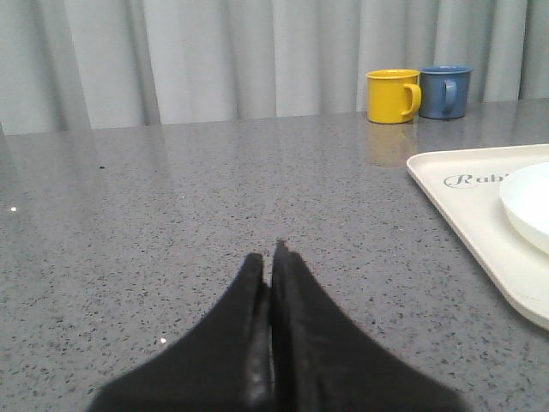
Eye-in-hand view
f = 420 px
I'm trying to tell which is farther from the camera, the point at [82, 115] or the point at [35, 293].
The point at [82, 115]
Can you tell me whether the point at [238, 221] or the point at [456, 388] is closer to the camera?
The point at [456, 388]
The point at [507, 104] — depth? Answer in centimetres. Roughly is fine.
68 centimeters
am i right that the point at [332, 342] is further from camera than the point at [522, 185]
Nope
